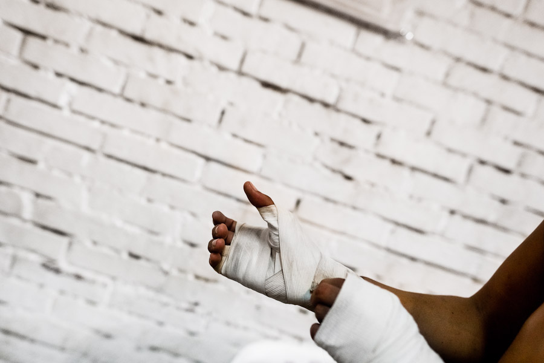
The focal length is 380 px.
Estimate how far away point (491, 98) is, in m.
0.689
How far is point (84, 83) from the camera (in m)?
0.664
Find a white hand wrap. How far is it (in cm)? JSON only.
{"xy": [277, 259], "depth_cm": 51.5}
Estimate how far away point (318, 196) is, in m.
0.710
